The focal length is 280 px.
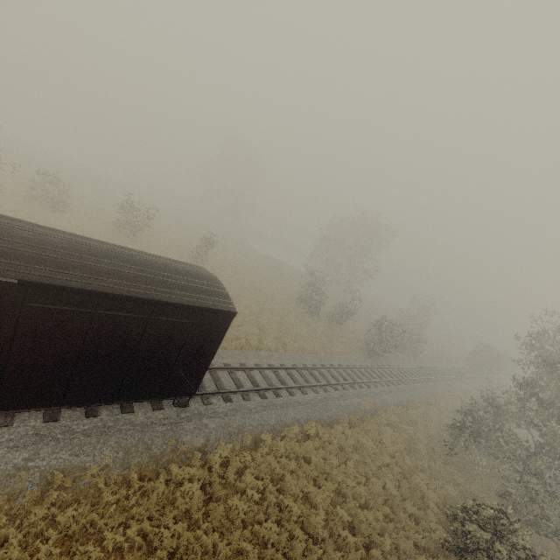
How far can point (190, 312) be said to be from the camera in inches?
332

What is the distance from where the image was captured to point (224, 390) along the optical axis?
41.3ft

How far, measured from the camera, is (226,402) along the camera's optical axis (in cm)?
1229

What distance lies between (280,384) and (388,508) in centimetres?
704

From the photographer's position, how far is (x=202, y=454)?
10023mm

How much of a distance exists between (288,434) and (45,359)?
9.73 m

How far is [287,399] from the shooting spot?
1466cm

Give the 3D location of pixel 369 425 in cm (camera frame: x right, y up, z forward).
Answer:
(529, -859, 1650)

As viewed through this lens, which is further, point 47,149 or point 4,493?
point 47,149

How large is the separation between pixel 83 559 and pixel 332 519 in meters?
7.96

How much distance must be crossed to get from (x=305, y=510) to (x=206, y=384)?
241 inches

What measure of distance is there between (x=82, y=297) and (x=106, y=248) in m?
2.47

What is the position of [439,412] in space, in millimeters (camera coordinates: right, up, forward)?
(13652, -11333, 23938)

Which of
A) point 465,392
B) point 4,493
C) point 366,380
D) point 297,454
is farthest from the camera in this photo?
point 465,392

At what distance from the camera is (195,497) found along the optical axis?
27.6 ft

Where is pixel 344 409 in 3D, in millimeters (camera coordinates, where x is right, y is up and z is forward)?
(3851, -7728, 16766)

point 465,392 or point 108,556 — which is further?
point 465,392

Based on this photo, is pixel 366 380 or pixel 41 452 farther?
pixel 366 380

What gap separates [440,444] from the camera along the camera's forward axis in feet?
60.4

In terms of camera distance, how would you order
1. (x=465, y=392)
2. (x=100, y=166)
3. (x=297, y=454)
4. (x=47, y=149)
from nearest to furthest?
(x=297, y=454) < (x=465, y=392) < (x=47, y=149) < (x=100, y=166)

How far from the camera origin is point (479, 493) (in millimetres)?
15594

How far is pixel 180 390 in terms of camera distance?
9.79 m
